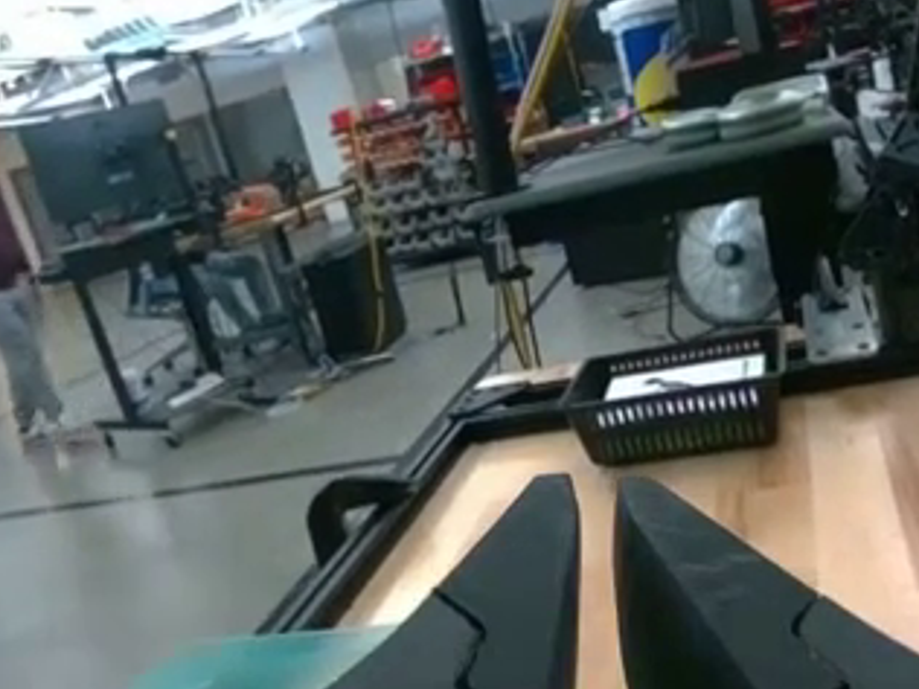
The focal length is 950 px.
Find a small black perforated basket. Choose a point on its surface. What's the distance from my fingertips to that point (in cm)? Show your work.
Where the fingertips would meet: pixel (595, 516), depth ≈ 11.0 cm
Small black perforated basket: pixel (696, 420), depth ≈ 62.7 cm
Ahead = object depth - fingertip depth = 62.7 - 11.0 = 51.7 cm
Right of the fingertips ≈ 11.5 cm
Down from the fingertips ≈ 2.6 cm
Total distance = √(ahead² + right² + down²) = √(51.7² + 11.5² + 2.6²) = 53.0 cm
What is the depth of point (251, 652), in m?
0.408
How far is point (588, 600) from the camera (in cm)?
49.7
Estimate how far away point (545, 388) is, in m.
0.814
